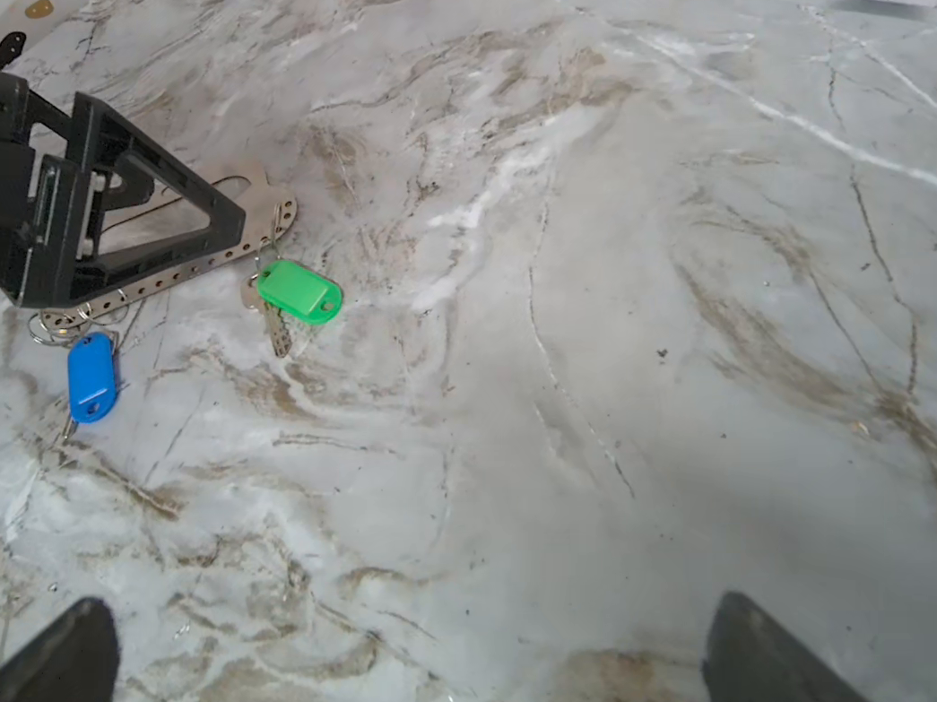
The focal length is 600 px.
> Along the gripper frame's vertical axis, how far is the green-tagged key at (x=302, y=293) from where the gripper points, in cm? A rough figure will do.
You'd move 5 cm down.
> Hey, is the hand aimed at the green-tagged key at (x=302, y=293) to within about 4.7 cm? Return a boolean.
False
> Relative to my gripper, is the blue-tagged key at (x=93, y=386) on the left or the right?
Hmm, left.
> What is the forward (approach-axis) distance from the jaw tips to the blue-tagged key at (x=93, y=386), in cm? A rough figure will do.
The blue-tagged key at (x=93, y=386) is 17 cm ahead.
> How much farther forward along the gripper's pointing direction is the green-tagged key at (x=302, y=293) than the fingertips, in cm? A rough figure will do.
Estimated 19 cm.
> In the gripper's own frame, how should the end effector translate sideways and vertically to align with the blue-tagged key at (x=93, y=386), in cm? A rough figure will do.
Shift 15 cm left and 8 cm down.
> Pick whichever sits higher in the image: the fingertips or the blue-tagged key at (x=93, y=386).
In the image, the blue-tagged key at (x=93, y=386) appears higher than the fingertips.
